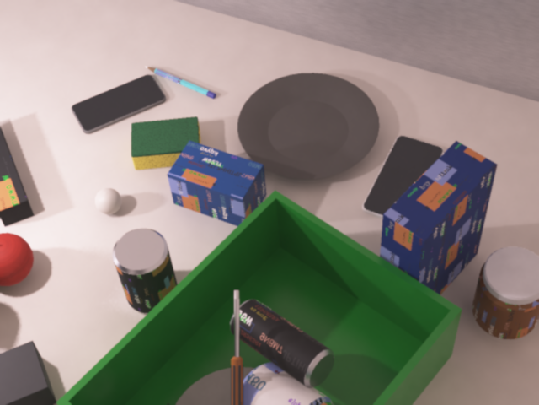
Prompt: depth of the plate at 308,126
[metres]
Response: Approx. 1.48 metres

Prompt: Along the viewing direction, how far away is point 331,383? [metres]
Response: Approx. 1.21 metres

Prompt: Now find how far the box at 440,218 is from the can at 144,268. [metres]
Response: Approx. 0.39 metres

Prompt: Which lies at the greater depth: the sponge at 162,141 or the box at 440,218?
Response: The sponge

Prompt: Please verify whether the lens is less than 3 metres from the can at 144,268. (Y/N)
Response: Y

